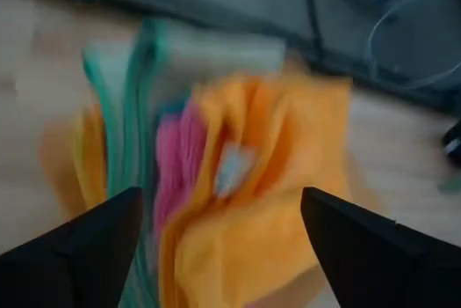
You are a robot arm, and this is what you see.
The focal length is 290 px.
What is the two-direction offset between the gripper axis and the cloth at column 236, row 249?
Right: 1.2 cm and down: 6.3 cm
Is the cloth at column 236, row 249 beyond where the jaws end up after a 2.3 cm advance along their pointing direction?
Yes
In this wrist-cam shot, is the white tag at column 238, row 157 on the left or the right side of the fingers?
Right
